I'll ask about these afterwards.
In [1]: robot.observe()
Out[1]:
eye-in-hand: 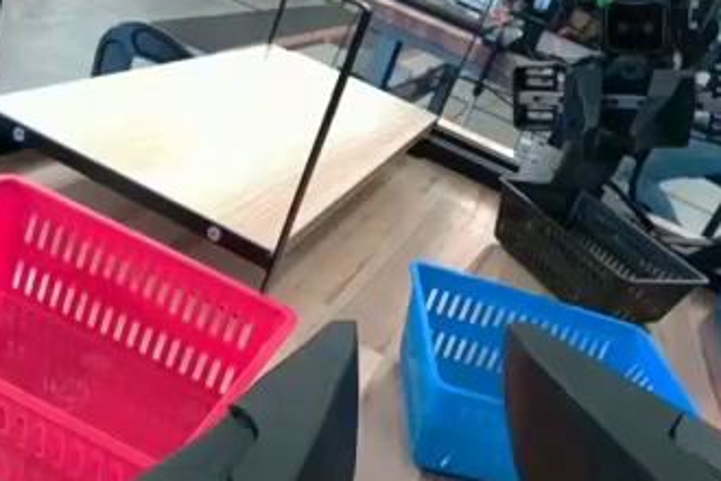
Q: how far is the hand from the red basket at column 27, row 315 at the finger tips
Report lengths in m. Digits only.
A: 0.283
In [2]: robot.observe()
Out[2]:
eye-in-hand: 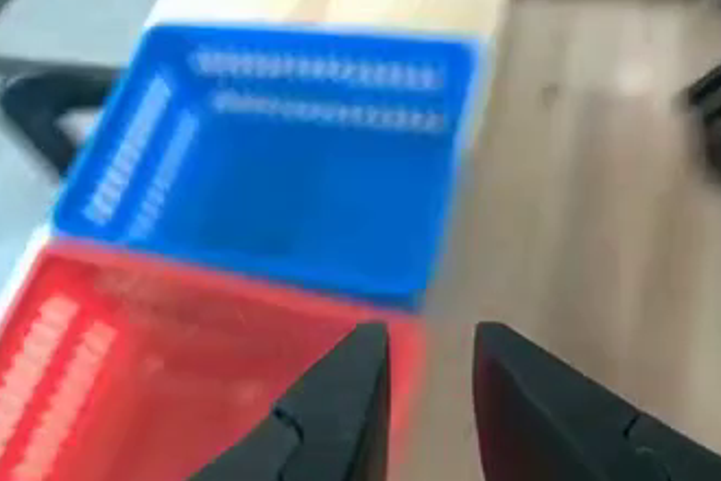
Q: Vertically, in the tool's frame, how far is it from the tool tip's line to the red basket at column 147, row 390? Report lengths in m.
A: 0.108 down
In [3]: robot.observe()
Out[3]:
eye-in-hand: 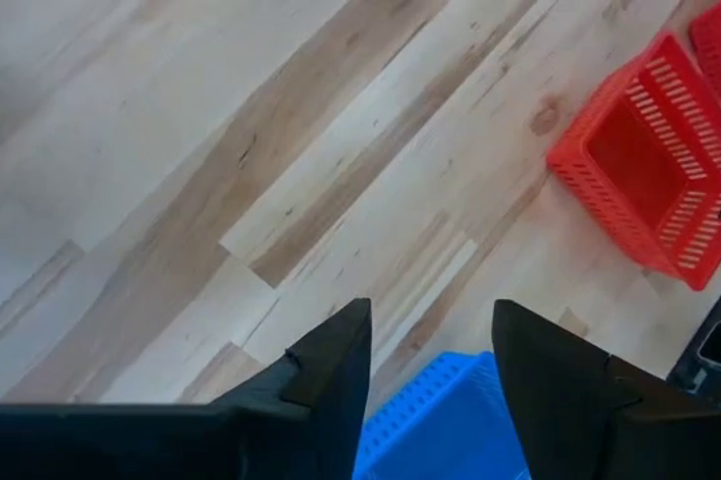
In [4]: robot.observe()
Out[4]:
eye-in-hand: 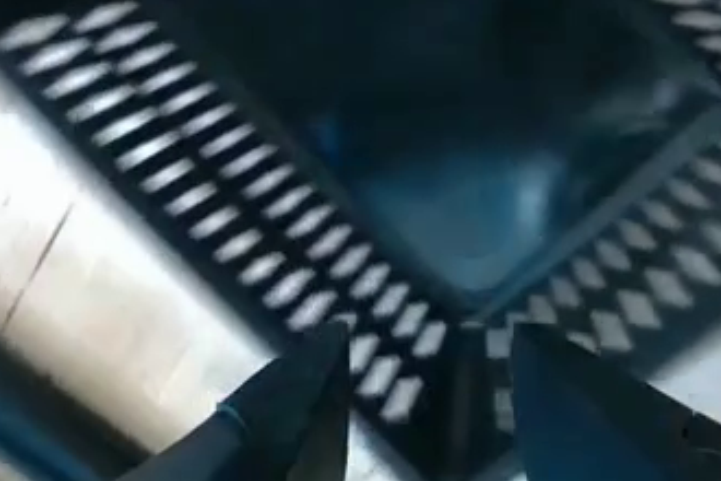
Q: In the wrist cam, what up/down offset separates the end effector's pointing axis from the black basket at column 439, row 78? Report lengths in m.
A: 0.032 up
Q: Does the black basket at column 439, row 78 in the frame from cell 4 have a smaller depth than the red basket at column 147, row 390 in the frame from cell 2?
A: Yep
